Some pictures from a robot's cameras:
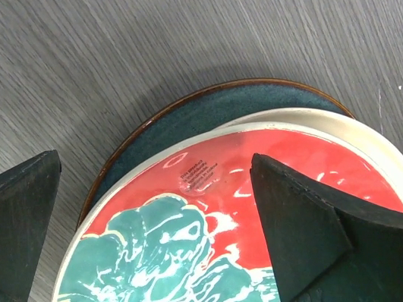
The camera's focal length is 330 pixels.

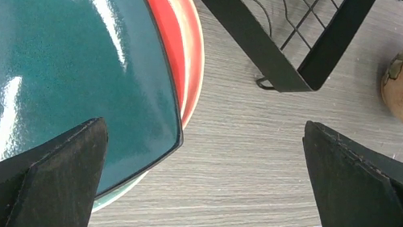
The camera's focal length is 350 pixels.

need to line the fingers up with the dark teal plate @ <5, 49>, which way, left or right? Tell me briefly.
I'd say left.
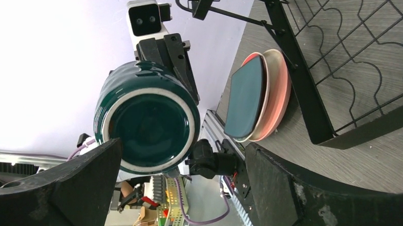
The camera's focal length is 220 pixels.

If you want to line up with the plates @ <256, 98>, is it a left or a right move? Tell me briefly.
My answer: right.
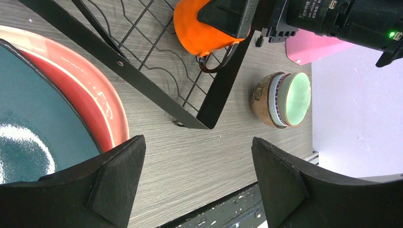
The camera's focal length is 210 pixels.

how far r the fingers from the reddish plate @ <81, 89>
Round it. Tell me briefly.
approx 5 inches
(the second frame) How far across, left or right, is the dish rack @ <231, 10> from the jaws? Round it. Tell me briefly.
1 inch to the right, roughly.
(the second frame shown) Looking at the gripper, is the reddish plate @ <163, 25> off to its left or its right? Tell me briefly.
Left, judging by the image.
